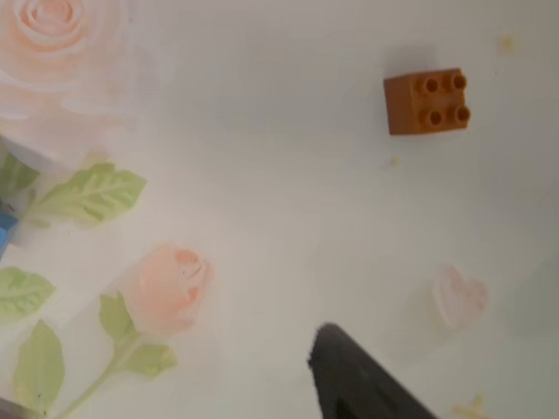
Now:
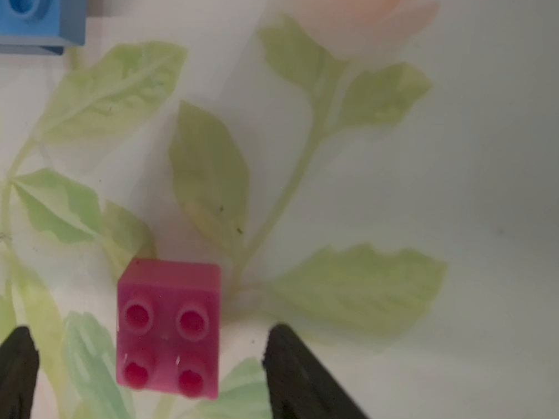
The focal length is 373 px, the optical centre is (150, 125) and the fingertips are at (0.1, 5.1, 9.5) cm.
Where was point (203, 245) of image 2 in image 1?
[19, 416]
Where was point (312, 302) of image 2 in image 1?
out of view
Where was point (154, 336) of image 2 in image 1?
out of view
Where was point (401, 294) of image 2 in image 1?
out of view
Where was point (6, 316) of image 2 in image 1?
out of view
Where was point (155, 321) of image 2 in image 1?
out of view
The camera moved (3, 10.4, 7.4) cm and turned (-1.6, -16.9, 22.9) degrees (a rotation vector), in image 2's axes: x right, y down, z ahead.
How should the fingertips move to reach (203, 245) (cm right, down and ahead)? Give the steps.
In image 1: (19, 416)
Lens distortion: small, but non-square pixels can throw off triangulation
Depth ≈ 13.4 cm
Right of the camera ≈ 1.9 cm
Down from the camera ≈ 4.0 cm
From the fingertips = (right, down, depth) − fingertips = (1.9, 4.0, 13.4) − (0.1, 5.1, 9.5) = (1.8, -1.1, 3.9) cm
Between the fingers? no
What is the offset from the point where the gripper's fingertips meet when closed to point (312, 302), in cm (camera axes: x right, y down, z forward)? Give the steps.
In image 1: out of view, so can't triangulate
Depth ≈ 12.8 cm
Right of the camera ≈ 5.6 cm
Down from the camera ≈ 5.6 cm
From the fingertips = (right, down, depth) − fingertips = (5.6, 5.6, 12.8) − (0.1, 5.1, 9.5) = (5.5, 0.5, 3.3) cm
Between the fingers? no
